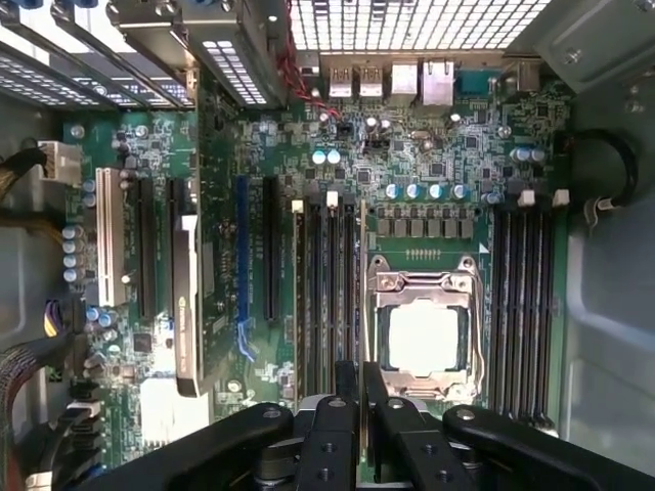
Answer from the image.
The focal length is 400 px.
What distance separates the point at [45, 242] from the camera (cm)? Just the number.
24.9
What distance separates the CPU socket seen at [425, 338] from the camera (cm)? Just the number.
25.1
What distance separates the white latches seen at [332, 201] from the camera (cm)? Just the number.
23.6
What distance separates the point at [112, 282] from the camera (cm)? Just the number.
24.7
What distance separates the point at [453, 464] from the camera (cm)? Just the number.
7.7
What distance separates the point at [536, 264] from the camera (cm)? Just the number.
25.1
